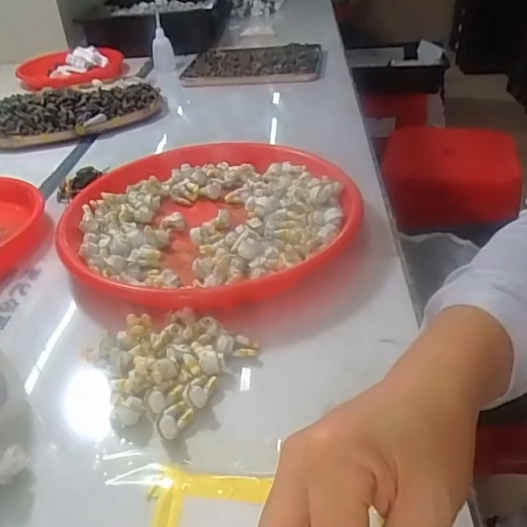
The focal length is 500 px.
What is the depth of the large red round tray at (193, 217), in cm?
52.0
